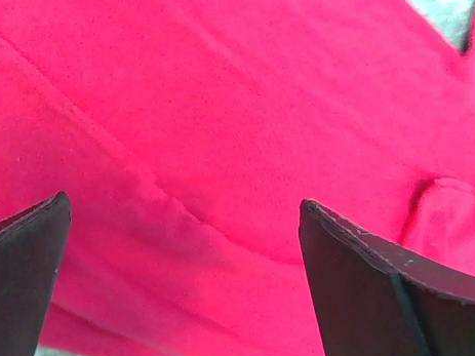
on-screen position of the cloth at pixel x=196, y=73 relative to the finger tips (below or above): above
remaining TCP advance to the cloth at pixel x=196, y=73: 10 cm
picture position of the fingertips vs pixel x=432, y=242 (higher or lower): higher
